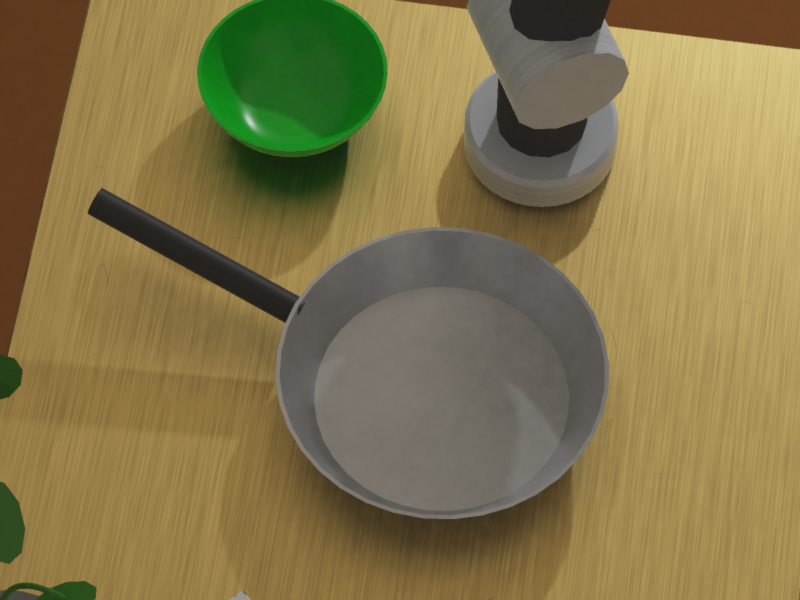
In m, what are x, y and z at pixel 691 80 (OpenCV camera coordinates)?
(0.225, -0.169, 2.655)

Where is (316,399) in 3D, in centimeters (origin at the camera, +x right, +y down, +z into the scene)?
(-6.1, 7.2, 250.9)

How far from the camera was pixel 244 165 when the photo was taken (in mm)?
2615

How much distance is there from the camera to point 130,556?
8.037 feet

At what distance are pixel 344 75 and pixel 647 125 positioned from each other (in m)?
0.235

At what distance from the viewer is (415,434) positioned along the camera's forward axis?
2.495m

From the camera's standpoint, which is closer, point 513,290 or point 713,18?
point 513,290

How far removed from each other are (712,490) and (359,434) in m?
0.258

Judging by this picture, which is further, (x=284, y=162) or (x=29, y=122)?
(x=29, y=122)

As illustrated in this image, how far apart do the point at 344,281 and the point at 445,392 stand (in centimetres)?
11.1

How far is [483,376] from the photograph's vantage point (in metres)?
2.519

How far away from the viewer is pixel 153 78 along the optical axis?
2.655 metres

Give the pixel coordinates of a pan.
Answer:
(421, 363)

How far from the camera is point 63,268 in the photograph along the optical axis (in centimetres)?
256.9

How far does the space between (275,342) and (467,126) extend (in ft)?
0.732

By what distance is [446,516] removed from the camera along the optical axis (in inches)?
95.12

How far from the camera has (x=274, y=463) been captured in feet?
8.161
